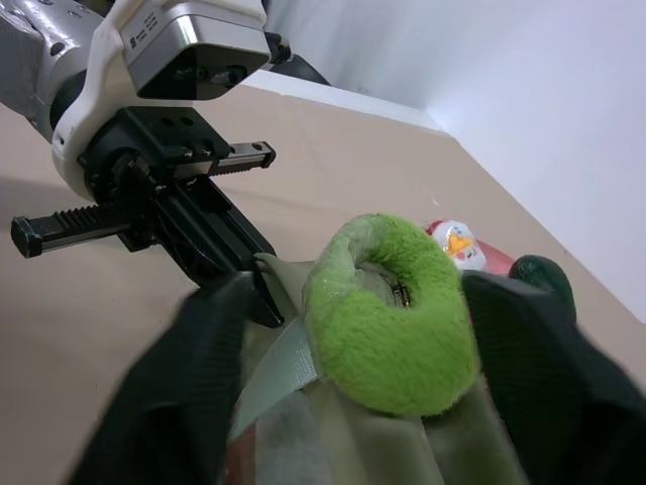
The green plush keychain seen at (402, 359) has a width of 4.2 centimeters.
